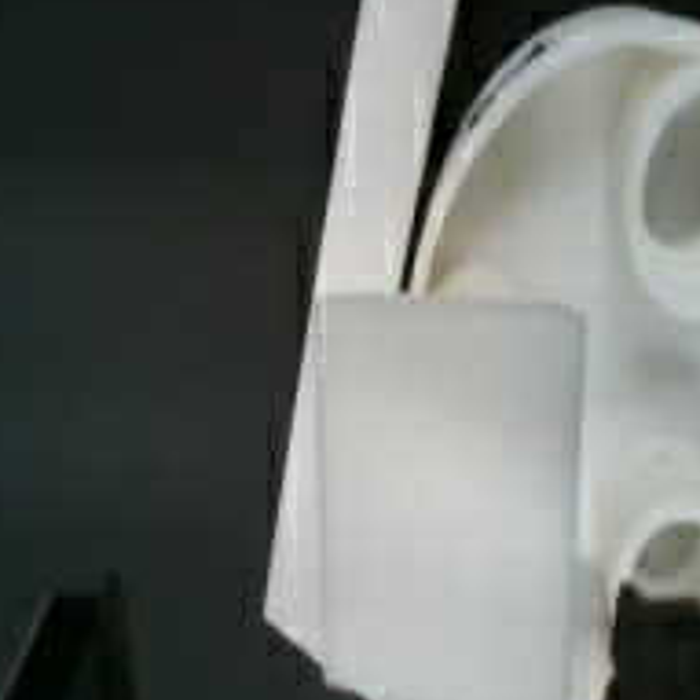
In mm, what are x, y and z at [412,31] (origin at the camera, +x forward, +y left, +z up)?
(131, -14, 41)

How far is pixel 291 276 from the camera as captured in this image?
18.1 cm

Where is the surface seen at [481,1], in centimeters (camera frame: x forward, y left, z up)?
(15.4, -3.5, 5.2)

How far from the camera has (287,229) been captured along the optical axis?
178mm

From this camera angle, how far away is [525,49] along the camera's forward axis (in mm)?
150

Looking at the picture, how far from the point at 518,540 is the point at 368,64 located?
0.078 meters

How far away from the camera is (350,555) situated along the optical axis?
8.7cm

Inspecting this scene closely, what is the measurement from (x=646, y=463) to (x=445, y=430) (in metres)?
0.099

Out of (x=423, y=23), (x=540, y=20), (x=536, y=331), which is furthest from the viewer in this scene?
(x=540, y=20)

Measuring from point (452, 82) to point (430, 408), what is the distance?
0.093 metres

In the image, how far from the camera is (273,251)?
18.1cm

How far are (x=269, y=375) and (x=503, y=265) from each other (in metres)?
0.077

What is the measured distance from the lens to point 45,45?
182 mm

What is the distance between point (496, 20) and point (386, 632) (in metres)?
0.104

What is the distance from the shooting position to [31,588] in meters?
0.231

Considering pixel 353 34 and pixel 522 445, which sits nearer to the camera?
pixel 522 445

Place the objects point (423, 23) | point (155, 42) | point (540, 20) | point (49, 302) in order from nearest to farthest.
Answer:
point (423, 23) < point (540, 20) < point (155, 42) < point (49, 302)

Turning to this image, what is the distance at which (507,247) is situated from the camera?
157mm

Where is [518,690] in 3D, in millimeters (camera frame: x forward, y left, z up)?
(83, -24, -27)

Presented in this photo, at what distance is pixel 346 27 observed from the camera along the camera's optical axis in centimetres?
16.2

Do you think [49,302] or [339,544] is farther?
[49,302]

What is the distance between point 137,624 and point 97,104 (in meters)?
0.111
